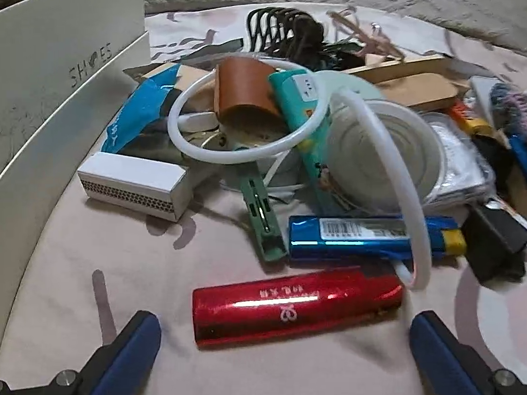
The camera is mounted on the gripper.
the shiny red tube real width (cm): 2
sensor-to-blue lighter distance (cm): 12
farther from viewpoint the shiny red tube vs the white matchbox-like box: white matchbox-like box
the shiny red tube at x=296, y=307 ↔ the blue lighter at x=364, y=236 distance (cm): 4
